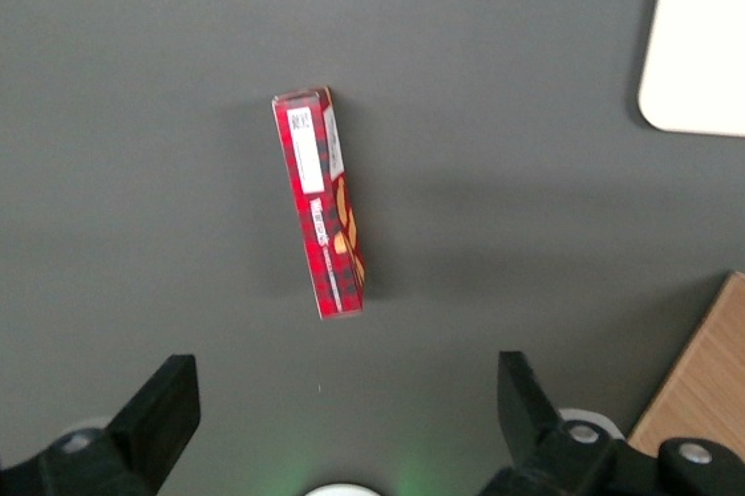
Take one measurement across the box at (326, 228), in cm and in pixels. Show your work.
Physical size ≈ 22.0 cm
Edge pixels: (300, 92), (343, 315)
Size in the image = √((343 − 300)² + (315 − 92)²) = 227 px
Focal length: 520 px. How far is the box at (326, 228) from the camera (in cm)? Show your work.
Distance = focal length × physical size / size in the image = 520 × 22.0 / 227 = 50.4 cm
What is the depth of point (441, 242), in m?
0.58
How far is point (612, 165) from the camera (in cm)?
55.2
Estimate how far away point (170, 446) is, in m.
0.13
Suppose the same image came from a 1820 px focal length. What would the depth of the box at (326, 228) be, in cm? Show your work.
Distance = focal length × physical size / size in the image = 1820 × 22.0 / 227 = 176.4 cm
